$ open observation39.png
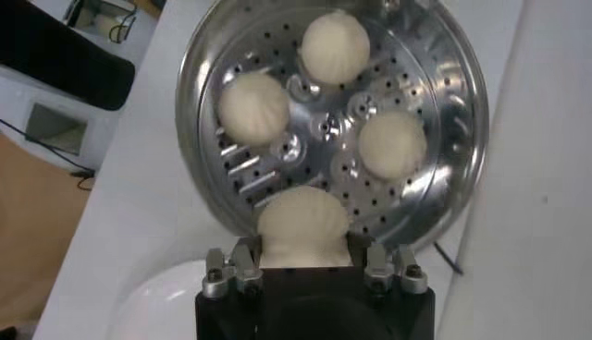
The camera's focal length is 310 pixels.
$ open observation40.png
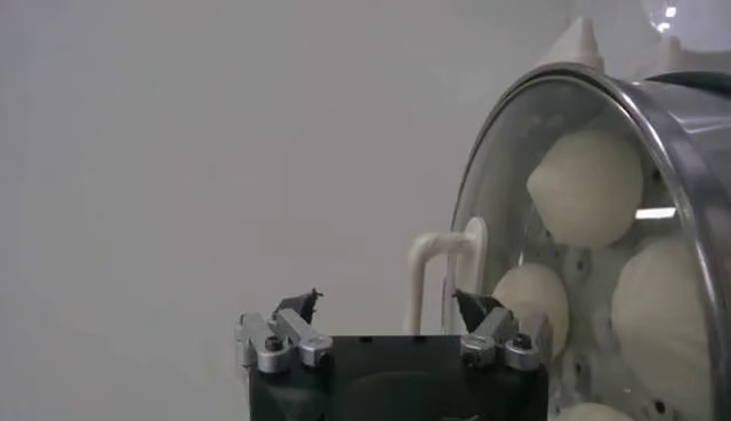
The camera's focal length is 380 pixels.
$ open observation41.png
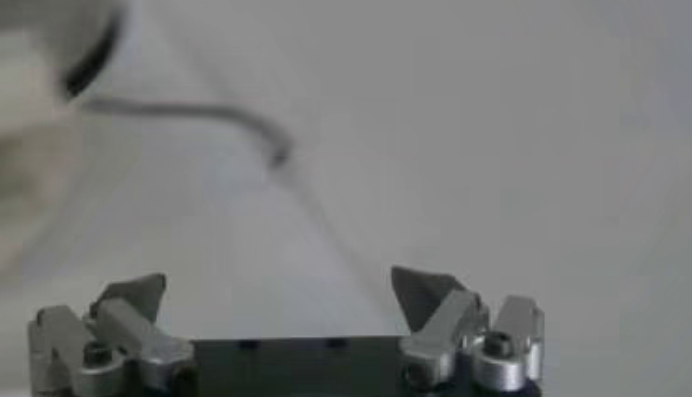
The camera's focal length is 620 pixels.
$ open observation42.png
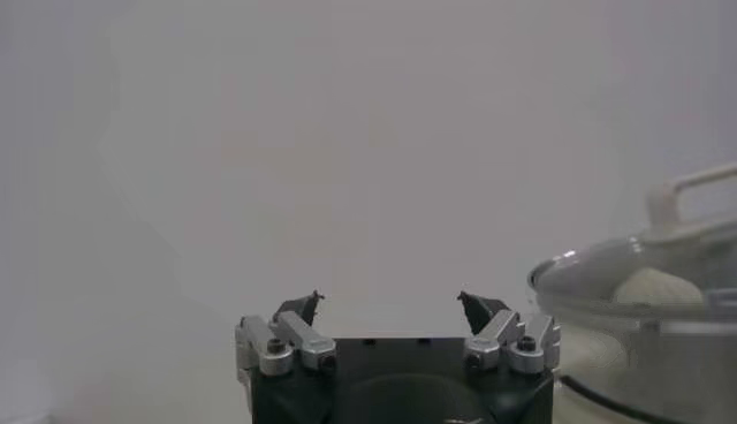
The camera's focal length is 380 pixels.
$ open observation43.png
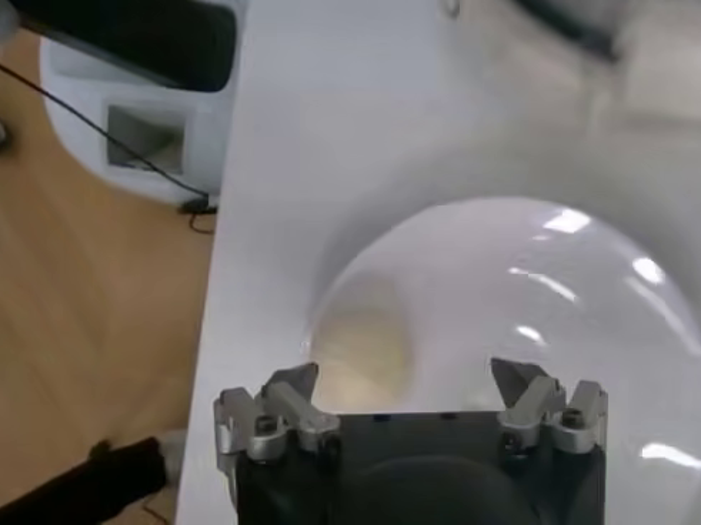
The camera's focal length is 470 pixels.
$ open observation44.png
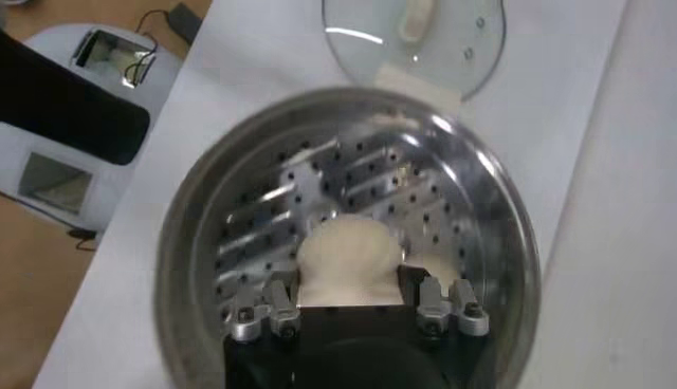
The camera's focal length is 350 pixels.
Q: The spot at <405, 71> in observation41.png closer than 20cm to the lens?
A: no
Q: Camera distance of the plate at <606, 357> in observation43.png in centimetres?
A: 35.1cm
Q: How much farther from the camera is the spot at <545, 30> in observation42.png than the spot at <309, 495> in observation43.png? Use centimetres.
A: 46.3cm
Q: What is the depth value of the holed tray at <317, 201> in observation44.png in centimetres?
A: 33.7cm
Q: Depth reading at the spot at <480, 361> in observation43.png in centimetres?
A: 37.1cm
